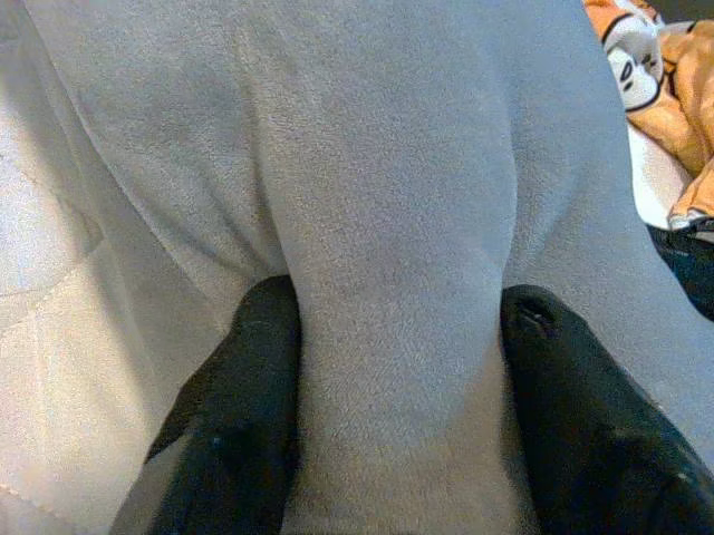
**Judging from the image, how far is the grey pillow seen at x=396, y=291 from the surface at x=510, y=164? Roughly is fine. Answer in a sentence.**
A straight line from the grey pillow seen at x=396, y=291 to the surface at x=510, y=164 would be 38 mm long.

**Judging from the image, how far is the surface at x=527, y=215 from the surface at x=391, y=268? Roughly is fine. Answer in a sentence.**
Going straight from the surface at x=527, y=215 to the surface at x=391, y=268 covers 44 mm.

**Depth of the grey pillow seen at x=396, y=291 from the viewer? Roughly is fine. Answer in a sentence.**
The grey pillow seen at x=396, y=291 sits 76 mm from the camera.

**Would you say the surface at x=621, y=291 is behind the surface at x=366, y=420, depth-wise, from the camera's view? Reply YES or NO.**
YES

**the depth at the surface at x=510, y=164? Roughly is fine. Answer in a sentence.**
The image puts the surface at x=510, y=164 at a depth of 93 mm.

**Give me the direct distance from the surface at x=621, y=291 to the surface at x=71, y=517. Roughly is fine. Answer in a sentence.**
As the crow flies, the surface at x=621, y=291 to the surface at x=71, y=517 is 156 mm.

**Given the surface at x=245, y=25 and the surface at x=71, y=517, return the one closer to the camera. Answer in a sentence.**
Between the surface at x=245, y=25 and the surface at x=71, y=517, the one that comes first in depth is the surface at x=245, y=25.

